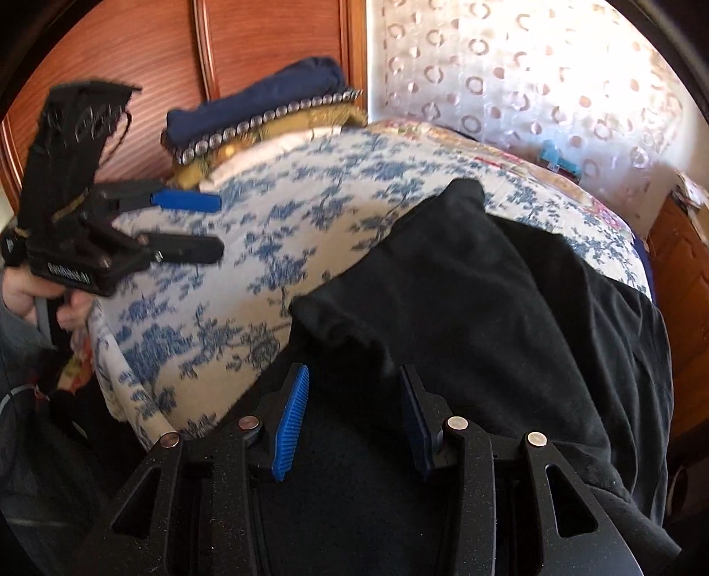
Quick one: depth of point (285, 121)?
~13.2 in
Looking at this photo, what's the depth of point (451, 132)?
~44.7 in
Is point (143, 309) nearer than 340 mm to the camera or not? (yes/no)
Yes
